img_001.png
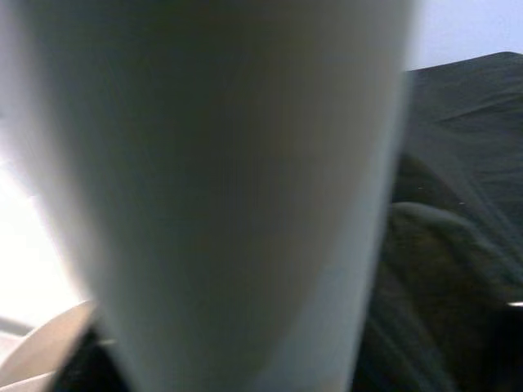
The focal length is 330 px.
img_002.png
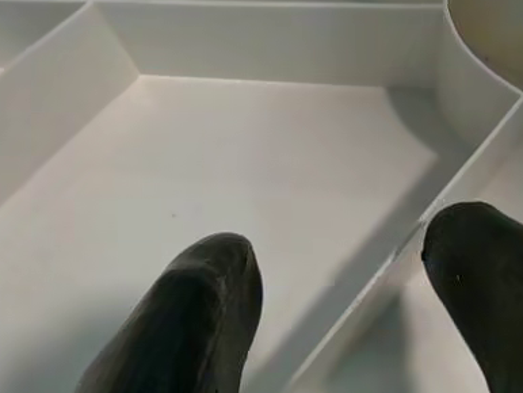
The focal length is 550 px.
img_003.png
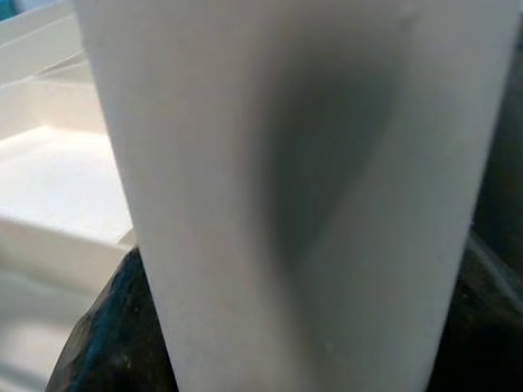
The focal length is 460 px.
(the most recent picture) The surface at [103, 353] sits 6 centimetres from the camera.
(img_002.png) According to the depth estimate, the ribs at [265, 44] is 17 centimetres from the camera.
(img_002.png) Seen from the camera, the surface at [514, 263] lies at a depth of 7 centimetres.
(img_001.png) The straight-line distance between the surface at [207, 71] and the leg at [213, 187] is 4 centimetres.
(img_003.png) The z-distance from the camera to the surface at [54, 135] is 28 centimetres.
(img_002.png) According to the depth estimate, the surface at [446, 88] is 15 centimetres from the camera.
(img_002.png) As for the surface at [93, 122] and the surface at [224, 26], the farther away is the surface at [93, 122].
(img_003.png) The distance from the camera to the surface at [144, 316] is 6 centimetres.
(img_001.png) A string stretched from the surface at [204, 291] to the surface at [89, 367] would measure 4 centimetres.
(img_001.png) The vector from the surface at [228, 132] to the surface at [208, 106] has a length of 4 centimetres.
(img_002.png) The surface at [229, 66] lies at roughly 19 centimetres from the camera.
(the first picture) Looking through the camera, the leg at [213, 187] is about 11 centimetres away.
